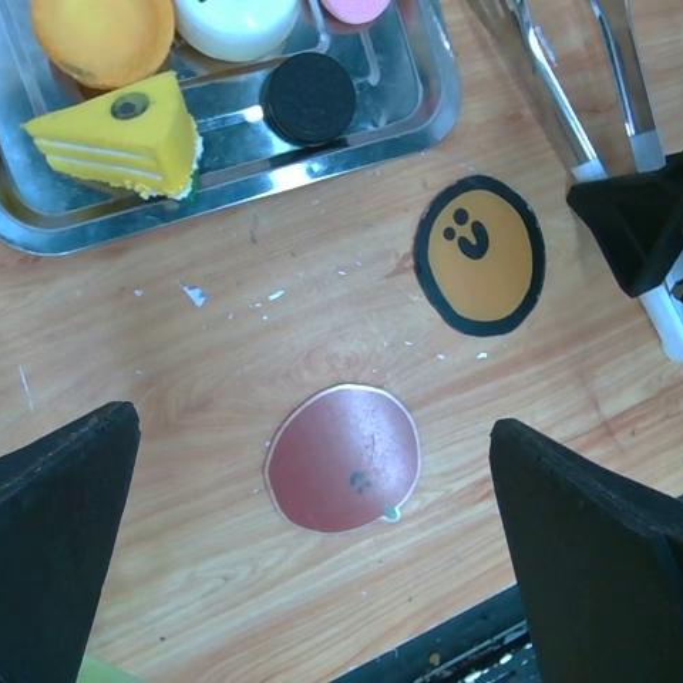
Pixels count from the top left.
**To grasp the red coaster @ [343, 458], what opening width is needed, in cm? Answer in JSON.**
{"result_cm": 8.7}

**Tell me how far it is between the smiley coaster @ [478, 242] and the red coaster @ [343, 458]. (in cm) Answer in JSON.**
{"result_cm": 14.5}

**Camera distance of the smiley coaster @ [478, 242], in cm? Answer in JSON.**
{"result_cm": 35.3}

